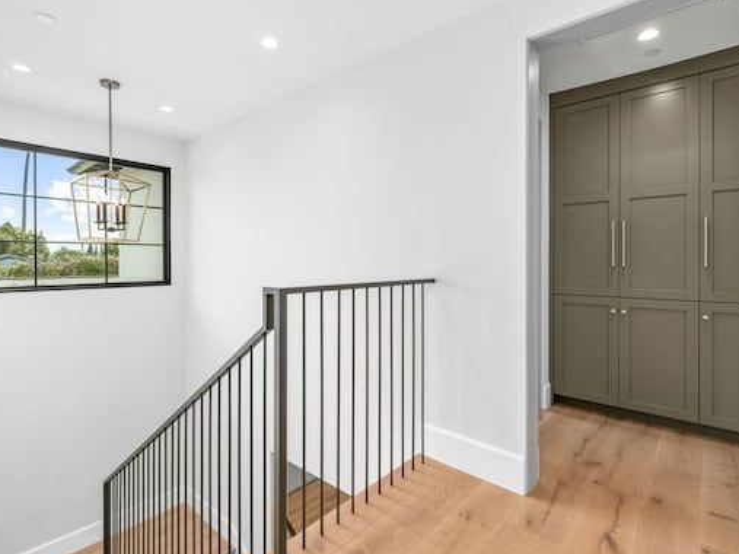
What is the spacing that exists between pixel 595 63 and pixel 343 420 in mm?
2895

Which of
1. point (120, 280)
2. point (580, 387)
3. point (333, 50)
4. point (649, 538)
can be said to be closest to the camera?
point (649, 538)

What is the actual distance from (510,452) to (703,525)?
0.76 meters

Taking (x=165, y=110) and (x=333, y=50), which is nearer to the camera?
(x=333, y=50)

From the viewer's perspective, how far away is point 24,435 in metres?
3.53

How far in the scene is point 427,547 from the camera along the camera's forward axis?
1.66 meters

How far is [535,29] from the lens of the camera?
2019 millimetres

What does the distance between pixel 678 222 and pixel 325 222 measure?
2293 mm

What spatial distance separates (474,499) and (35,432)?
12.3 feet

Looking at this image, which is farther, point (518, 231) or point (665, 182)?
point (665, 182)

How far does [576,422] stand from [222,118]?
3782 mm

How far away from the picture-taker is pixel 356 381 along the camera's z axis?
2.83 meters

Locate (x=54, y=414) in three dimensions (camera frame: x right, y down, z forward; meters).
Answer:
(-2.81, 1.23, 3.69)

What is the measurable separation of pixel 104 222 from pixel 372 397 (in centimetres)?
206

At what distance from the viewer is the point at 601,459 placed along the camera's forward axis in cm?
241

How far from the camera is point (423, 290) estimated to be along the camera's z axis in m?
2.42

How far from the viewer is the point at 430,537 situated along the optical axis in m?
1.72

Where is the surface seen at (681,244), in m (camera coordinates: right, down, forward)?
(1.98, -0.21, 2.80)

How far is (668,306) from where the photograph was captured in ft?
9.37

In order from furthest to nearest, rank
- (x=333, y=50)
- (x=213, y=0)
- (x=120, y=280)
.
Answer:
1. (x=120, y=280)
2. (x=333, y=50)
3. (x=213, y=0)

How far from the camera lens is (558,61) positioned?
281 centimetres

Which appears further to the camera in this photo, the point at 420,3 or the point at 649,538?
the point at 420,3

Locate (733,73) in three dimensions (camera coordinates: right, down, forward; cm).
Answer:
(215, -120, 259)
